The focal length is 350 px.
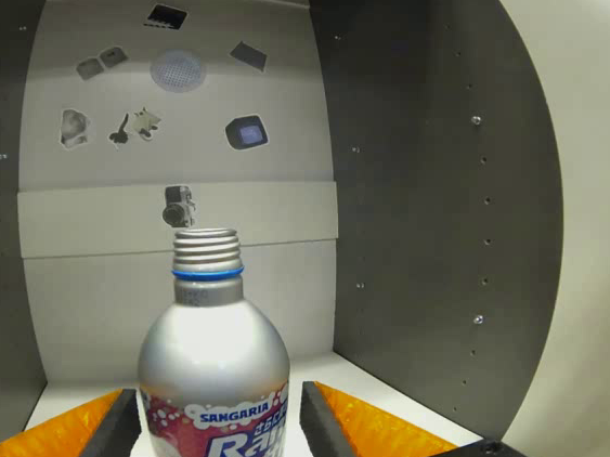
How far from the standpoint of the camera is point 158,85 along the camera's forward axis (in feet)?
1.136

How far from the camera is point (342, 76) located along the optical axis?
14.94 inches

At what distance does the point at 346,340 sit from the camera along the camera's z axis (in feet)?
1.338

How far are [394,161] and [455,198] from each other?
8.3 centimetres

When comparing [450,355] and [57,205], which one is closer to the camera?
[450,355]

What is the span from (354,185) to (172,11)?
34.9 centimetres

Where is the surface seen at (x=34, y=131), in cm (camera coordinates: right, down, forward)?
(-28.8, -12.8, 28.0)

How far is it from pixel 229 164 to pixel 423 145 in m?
0.213

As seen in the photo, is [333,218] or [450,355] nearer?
[450,355]

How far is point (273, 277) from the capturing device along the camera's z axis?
39.6 cm

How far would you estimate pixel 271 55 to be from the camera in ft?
1.337

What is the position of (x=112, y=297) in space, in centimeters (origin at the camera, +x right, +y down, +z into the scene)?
(-19.9, 8.4, 31.6)

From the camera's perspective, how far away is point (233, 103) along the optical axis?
1.262ft

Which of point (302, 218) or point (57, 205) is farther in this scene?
point (302, 218)

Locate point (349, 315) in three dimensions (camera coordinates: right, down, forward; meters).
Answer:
(0.057, 0.116, 0.402)

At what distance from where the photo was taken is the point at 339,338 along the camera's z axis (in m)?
0.419

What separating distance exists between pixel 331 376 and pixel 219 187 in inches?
10.87

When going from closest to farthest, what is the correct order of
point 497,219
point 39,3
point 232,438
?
point 232,438 → point 497,219 → point 39,3

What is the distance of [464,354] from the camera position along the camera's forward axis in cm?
24.7

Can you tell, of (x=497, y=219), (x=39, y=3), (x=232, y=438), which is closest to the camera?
(x=232, y=438)

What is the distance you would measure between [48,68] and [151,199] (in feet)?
0.762

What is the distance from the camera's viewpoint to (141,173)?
0.337m

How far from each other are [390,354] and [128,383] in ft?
0.955
